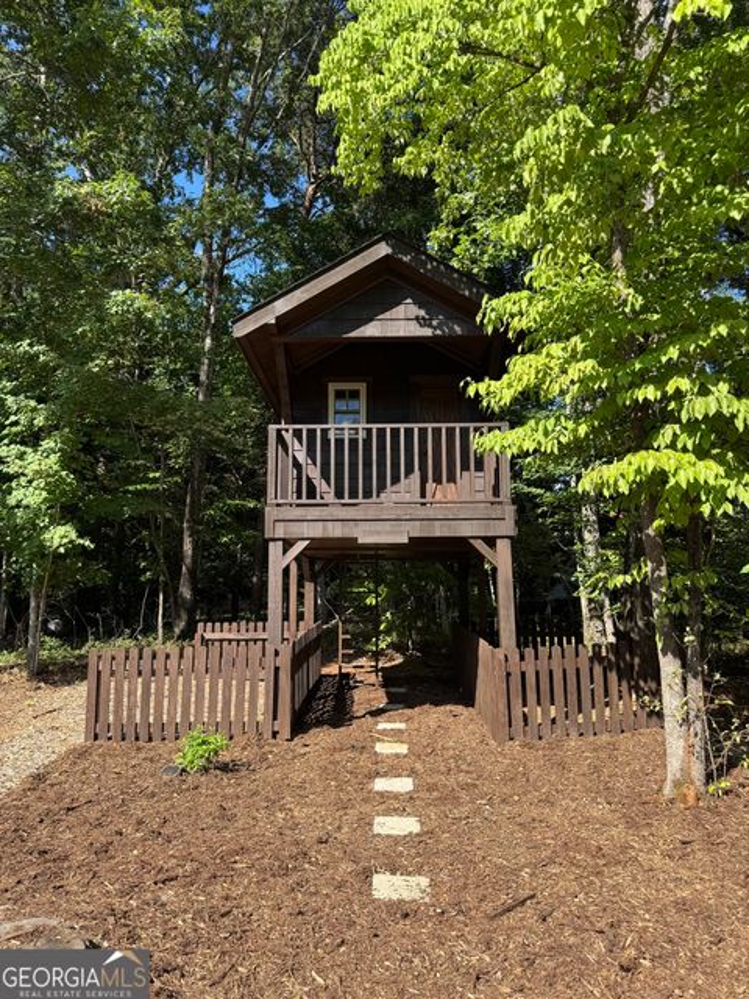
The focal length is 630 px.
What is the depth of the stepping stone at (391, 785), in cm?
608.8
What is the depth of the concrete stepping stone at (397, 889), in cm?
399.0
